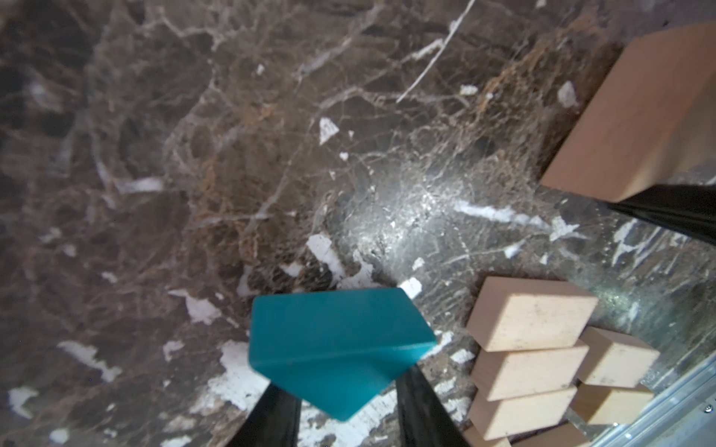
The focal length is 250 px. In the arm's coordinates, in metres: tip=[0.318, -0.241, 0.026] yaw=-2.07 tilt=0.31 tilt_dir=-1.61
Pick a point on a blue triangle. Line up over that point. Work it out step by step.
Blue triangle: pixel (337, 340)
Where the gripper would land: (350, 365)
Offset right in the picture ≈ -0.008 m
Offset up in the picture ≈ 0.025 m
Picture right, in the arm's axes = (cos(yaw), sin(yaw)) = (cos(-2.07), sin(-2.07)) = (-0.479, -0.878)
Picture up, in the arm's axes = (-sin(yaw), cos(yaw)) = (0.878, -0.479)
Move = offset right × picture right + offset up × picture up = -0.008 × (-0.479, -0.878) + 0.025 × (0.878, -0.479) = (0.026, -0.005) m
Target = tip + move = (0.318, -0.241) + (0.026, -0.005) = (0.344, -0.246) m
Length of the move = √(0.026² + (-0.005)²) = 0.026 m
Lined up before moving (within 0.02 m)? 0.026 ≥ 0.02, so no
